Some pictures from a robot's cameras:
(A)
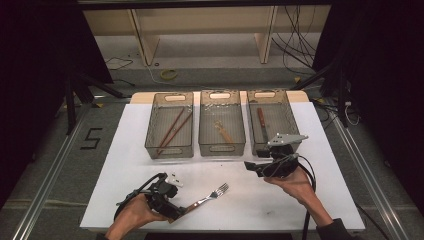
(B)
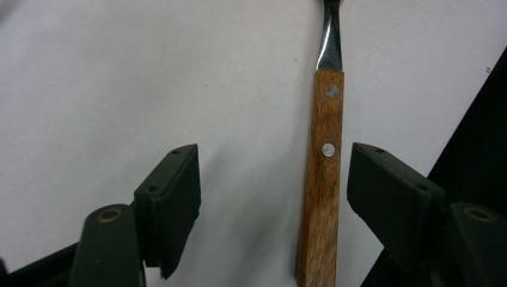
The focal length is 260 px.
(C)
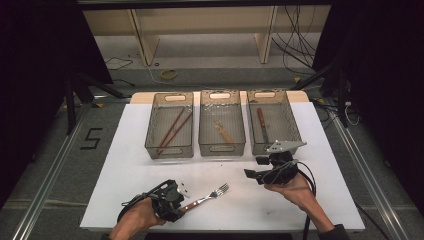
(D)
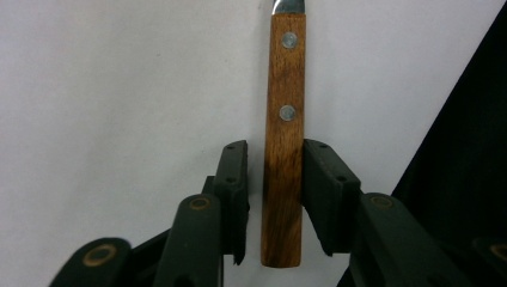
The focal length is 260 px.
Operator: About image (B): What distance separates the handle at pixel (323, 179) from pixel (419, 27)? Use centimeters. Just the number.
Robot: 10.4
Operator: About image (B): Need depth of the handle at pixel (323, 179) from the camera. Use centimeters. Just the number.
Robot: 11.5
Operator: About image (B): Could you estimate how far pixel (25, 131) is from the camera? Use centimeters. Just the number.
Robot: 11.5
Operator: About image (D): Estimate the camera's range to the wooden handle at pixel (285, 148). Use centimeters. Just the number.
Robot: 8.9
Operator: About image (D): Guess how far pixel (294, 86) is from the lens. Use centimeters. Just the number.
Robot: 8.9
